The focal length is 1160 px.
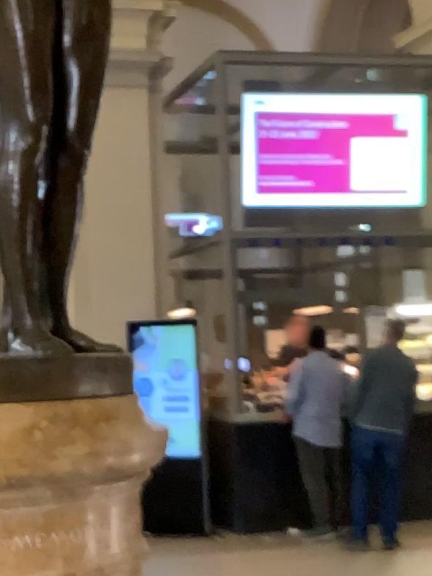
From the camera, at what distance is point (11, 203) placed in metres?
1.56

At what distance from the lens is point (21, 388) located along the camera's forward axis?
1453mm

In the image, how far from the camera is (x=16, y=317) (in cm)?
155

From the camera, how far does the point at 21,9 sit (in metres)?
1.49

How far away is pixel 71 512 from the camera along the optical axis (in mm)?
1455
